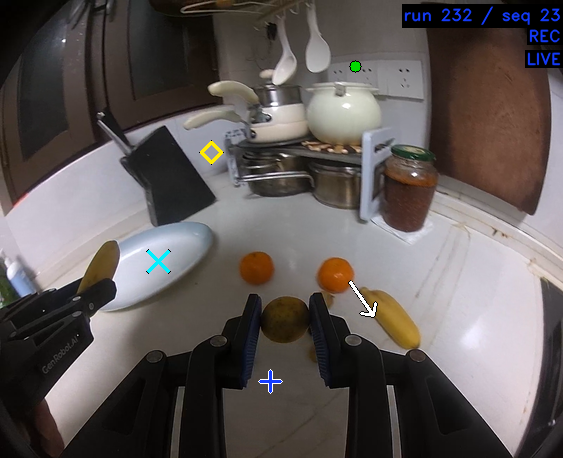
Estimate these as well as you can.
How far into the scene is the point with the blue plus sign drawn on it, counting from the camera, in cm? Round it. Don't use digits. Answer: eighteen centimetres
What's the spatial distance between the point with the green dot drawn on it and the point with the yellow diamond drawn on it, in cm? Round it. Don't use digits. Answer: forty-six centimetres
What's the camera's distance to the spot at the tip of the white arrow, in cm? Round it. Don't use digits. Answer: twenty-three centimetres
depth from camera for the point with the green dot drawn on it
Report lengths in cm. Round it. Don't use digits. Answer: thirty-seven centimetres
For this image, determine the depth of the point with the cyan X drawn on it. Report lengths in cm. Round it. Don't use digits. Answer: thirty-five centimetres
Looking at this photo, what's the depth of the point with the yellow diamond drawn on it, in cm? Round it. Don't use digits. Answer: fifty-seven centimetres
